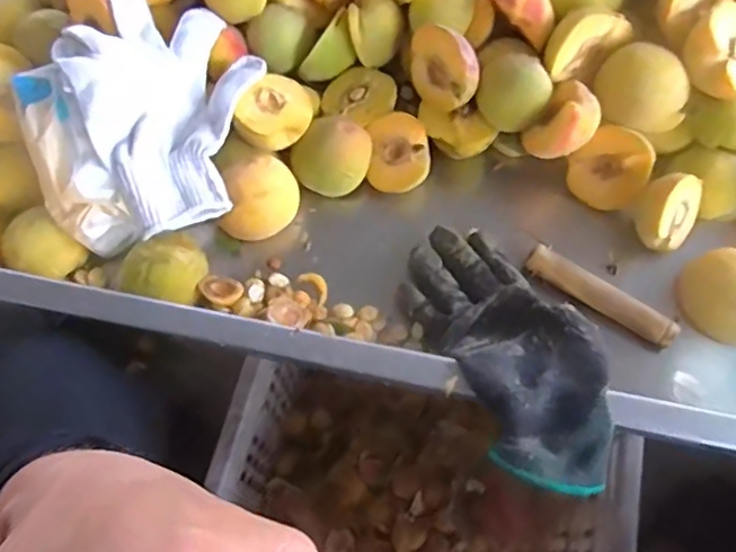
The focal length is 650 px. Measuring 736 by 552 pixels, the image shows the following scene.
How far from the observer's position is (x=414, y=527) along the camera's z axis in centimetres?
66.7

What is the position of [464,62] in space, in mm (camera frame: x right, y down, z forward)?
(70, -155, 468)

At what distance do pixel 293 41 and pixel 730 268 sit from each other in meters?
0.373

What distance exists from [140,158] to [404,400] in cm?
42.0

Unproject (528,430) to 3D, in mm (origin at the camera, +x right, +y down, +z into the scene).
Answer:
(94, 91, 386)

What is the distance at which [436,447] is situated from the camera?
2.300 feet

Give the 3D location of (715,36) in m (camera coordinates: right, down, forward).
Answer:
(0.245, -0.169, 0.459)

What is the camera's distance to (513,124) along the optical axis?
0.495 meters

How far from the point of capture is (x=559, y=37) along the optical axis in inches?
18.69

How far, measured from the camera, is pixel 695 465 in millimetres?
708

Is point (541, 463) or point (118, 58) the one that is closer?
point (541, 463)

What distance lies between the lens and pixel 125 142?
45.6 centimetres

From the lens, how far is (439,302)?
46.2 centimetres

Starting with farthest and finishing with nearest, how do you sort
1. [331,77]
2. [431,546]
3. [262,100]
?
1. [431,546]
2. [331,77]
3. [262,100]

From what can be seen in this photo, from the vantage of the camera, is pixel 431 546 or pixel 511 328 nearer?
pixel 511 328

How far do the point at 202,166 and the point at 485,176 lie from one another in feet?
0.808

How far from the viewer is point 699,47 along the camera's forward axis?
471mm

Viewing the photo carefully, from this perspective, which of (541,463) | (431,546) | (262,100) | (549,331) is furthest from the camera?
(431,546)

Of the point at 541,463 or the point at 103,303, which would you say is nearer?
the point at 541,463

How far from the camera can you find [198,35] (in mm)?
483

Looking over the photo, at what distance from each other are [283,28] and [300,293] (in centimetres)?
21.9

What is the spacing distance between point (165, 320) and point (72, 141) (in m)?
0.149

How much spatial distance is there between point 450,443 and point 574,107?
396mm
